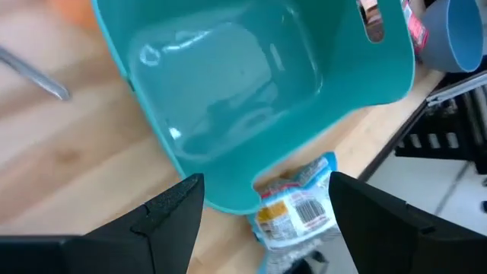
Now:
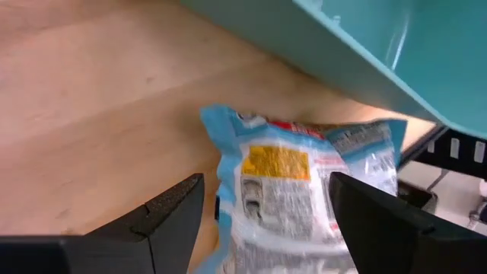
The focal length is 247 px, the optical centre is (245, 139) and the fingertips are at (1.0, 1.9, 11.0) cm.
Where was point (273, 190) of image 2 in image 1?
[272, 224]
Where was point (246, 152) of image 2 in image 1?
[257, 213]
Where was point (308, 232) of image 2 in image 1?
[295, 234]
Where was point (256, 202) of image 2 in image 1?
[269, 230]
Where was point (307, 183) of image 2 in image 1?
[287, 213]
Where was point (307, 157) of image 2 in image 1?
[283, 201]
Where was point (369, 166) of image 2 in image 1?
[316, 189]
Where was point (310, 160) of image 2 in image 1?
[285, 202]
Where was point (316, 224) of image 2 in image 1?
[297, 229]
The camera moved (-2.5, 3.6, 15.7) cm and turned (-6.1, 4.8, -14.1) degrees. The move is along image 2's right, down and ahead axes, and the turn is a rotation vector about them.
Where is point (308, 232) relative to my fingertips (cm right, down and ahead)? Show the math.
Match in image 1: (295, 234)
Lens distortion: small
Without the rotation = (295, 234) rotated by (6.1, -4.8, 14.1) degrees = (252, 211)
Shift in x = 252 - 308 = -56 px
Pixels from centre = 252 - 245 = 7 px
Depth = (focal length · move right - pixels from centre · move ahead) / shift = (247 · (-2.5) - 7 · 15.7) / (-56) = (-617.5 - 109.9) / (-56) = -727.4 / (-56) = 13.0 cm
Right of the camera = (x - centre x) · depth / focal length = (308 - 245) · 13.0 / 247 = 3.3 cm
Down from the camera = (y - centre y) · depth / focal length = (232 - 139) · 13.0 / 247 = 4.9 cm
From the fingertips = (right, down, depth) - fingertips = (3.3, 4.9, 13.0) - (1.0, 1.9, 11.0) = (2.3, 3.0, 2.0) cm
Between the fingers? no
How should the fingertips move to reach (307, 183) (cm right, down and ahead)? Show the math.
Match in image 1: (287, 213)
Lens distortion: small
Without the rotation = (287, 213) rotated by (6.1, -4.8, 14.1) degrees = (250, 190)
Shift in x = 250 - 307 = -57 px
Pixels from centre = 250 - 245 = 5 px
Depth = (focal length · move right - pixels from centre · move ahead) / shift = (247 · (-2.5) - 5 · 15.7) / (-57) = (-617.5 - 78.5) / (-57) = -696 / (-57) = 12.2 cm
Right of the camera = (x - centre x) · depth / focal length = (307 - 245) · 12.2 / 247 = 3.1 cm
Down from the camera = (y - centre y) · depth / focal length = (183 - 139) · 12.2 / 247 = 2.2 cm
From the fingertips = (right, down, depth) - fingertips = (3.1, 2.2, 12.2) - (1.0, 1.9, 11.0) = (2.1, 0.3, 1.2) cm
Between the fingers? maybe
